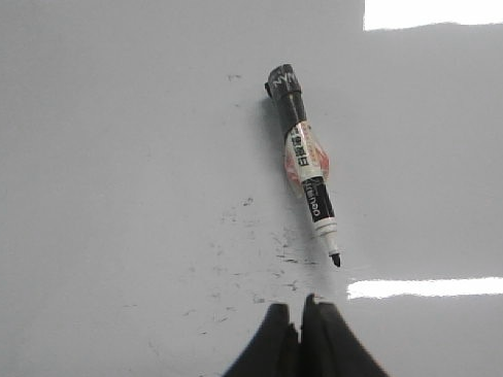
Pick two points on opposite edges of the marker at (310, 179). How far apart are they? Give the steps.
True span ≈ 13.0 cm
Endpoints: (282, 65), (330, 256)
Span in the image = √((330 - 282)² + (256 - 65)²) = 197 px
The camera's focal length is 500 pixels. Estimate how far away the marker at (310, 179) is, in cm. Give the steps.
Distance = focal length × true span / span in the image = 500 × 13.0 / 197 = 33.0 cm
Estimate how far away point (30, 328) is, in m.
0.334
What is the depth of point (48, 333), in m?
0.333
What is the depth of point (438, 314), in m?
0.328
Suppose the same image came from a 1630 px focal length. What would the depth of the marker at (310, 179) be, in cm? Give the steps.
Distance = focal length × true span / span in the image = 1630 × 13.0 / 197 = 107.6 cm
